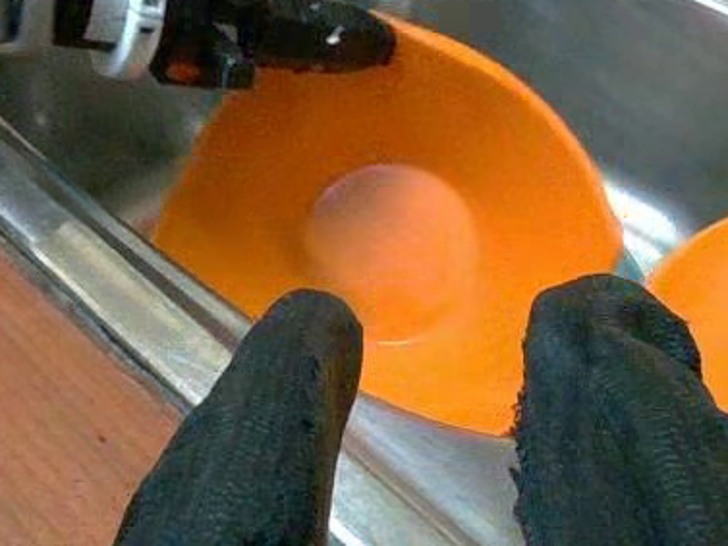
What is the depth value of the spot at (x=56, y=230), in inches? 9.4 in
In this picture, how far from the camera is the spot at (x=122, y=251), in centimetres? 23.7 cm
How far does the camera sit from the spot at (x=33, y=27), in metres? 0.257 m
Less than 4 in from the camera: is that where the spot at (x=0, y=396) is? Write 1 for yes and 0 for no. 0
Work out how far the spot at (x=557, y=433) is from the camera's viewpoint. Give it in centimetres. 8.6 cm
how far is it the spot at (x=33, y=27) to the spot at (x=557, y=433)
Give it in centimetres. 23.7 cm
